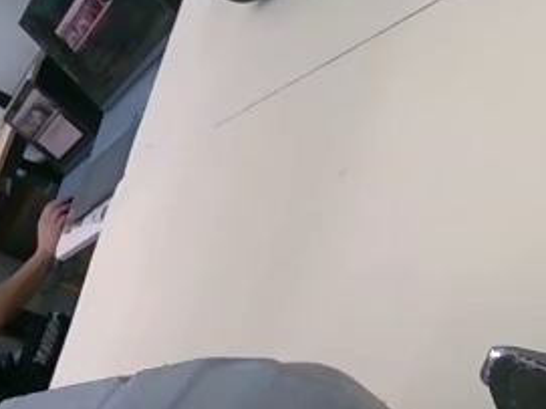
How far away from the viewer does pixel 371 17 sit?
40.9cm

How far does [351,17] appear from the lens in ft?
1.403

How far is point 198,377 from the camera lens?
83mm

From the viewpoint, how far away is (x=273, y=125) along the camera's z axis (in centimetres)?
46.8

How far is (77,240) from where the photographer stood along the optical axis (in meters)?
1.283

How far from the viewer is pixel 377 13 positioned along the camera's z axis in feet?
1.326

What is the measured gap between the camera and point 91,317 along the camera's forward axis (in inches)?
27.60

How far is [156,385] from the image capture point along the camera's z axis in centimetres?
8.9

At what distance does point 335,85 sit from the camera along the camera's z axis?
1.357 feet
